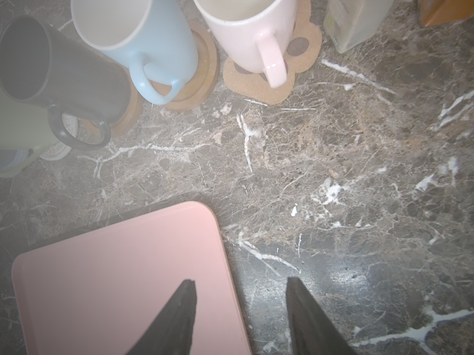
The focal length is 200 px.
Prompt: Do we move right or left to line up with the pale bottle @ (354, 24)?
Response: Right.

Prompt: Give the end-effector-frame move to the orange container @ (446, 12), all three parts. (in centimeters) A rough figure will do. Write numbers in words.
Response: Nineteen centimetres right / thirteen centimetres up / seventeen centimetres forward.

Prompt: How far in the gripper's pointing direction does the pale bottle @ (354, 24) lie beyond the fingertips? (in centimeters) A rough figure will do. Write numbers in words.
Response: Fifteen centimetres.

